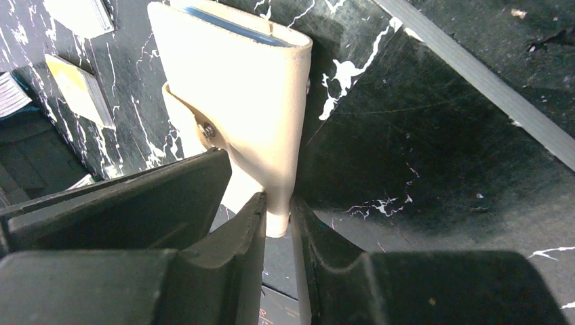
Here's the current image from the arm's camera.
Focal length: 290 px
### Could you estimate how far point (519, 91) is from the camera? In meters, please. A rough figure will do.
Its depth is about 0.08 meters.

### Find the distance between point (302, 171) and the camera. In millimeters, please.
Estimated at 137 millimeters.

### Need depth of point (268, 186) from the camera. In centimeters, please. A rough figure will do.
14 centimeters, roughly.

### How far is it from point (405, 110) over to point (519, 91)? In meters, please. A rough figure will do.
approx 0.03 meters

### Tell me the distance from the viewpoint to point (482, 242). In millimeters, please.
Roughly 96 millimeters.

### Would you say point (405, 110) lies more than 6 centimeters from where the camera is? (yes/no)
Yes

